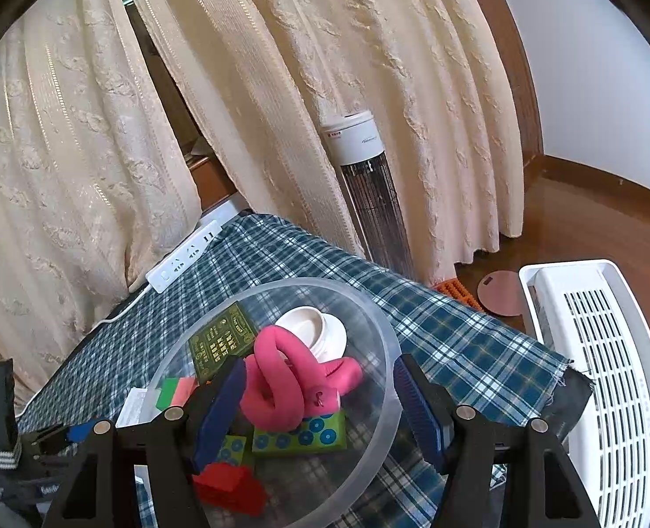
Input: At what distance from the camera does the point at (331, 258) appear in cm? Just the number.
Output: 30.8
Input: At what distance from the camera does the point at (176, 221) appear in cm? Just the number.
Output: 44.8
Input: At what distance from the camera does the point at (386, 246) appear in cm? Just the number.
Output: 70.8
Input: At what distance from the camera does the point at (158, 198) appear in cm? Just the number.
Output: 40.4
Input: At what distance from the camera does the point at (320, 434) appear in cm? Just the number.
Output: 13.6
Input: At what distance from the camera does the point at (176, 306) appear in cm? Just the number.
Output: 38.2
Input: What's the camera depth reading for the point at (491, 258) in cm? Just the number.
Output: 116.9
